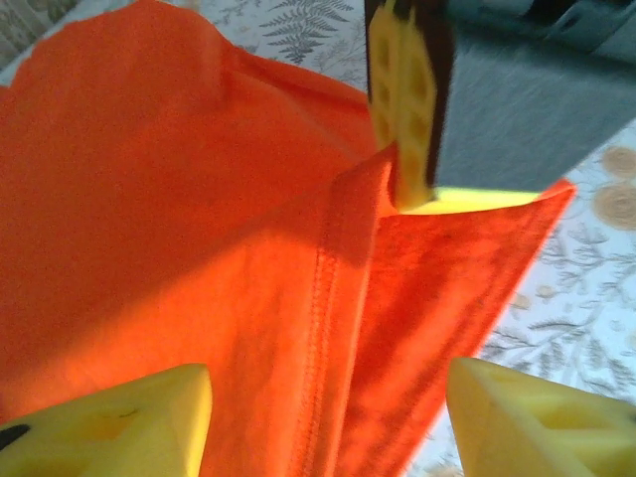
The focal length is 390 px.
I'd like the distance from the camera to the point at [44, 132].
Maybe 13.9 inches.
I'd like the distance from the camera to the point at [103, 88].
Maybe 13.9 inches.
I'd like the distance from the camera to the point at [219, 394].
Maybe 6.2 inches.
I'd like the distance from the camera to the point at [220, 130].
Maybe 12.6 inches.
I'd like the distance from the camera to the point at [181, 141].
Maybe 12.5 inches.
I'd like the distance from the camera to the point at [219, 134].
Maybe 12.5 inches.
